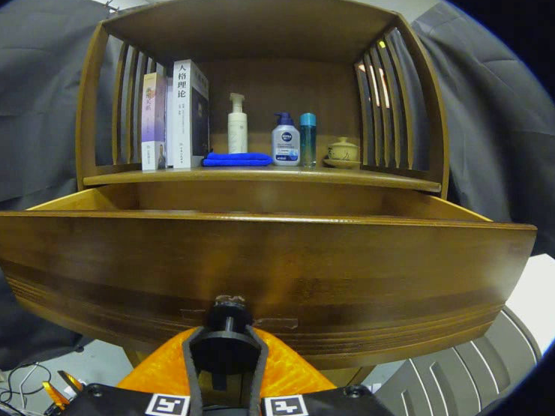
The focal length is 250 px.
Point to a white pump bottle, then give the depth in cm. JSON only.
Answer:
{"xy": [237, 123], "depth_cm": 51.5}

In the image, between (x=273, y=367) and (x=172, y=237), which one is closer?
(x=273, y=367)

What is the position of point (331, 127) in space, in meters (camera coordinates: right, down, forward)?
(0.152, -0.248, 0.616)

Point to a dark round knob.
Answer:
[226,336]

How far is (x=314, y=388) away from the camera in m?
0.072

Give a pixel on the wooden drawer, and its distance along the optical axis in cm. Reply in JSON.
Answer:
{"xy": [264, 268], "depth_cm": 14.2}

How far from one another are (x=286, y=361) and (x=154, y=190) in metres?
0.392

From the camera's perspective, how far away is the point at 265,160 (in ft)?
1.587

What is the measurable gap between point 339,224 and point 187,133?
1.275 ft

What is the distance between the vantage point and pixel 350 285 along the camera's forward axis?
0.149 m

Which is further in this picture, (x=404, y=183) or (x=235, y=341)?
(x=404, y=183)

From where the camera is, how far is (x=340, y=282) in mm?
148

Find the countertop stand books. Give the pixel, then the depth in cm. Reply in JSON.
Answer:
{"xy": [176, 115], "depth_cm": 41.3}

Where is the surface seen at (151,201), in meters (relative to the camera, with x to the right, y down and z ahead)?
(-0.222, -0.018, 0.396)

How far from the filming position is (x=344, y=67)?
0.575 metres

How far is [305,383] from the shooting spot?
0.076m

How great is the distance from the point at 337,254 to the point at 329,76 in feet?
2.109

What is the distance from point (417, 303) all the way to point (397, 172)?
0.326m

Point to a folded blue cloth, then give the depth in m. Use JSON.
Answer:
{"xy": [237, 158], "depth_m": 0.476}

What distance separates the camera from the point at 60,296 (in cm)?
13.1

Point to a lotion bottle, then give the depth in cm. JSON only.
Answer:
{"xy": [284, 139], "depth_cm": 52.0}

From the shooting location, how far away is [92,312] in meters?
0.135

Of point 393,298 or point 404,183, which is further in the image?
point 404,183
